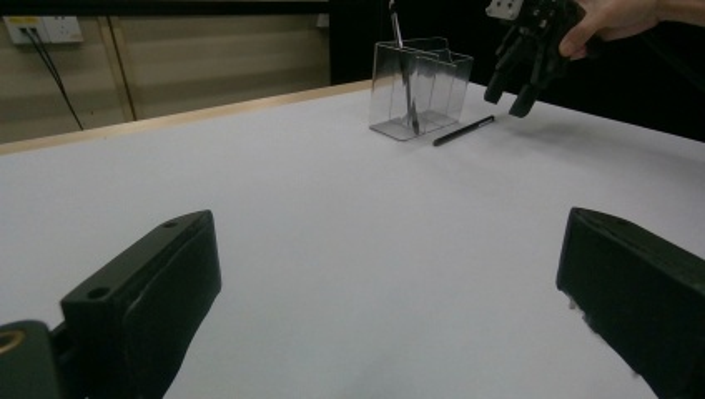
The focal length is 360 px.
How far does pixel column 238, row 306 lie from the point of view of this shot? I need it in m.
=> 0.208 meters
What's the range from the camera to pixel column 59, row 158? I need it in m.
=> 0.336 meters
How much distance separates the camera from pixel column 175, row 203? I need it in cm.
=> 29.1 centimeters
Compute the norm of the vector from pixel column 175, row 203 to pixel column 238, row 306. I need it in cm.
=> 12.8 centimeters
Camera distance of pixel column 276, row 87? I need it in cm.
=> 176.5 centimeters
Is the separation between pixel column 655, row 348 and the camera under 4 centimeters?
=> no
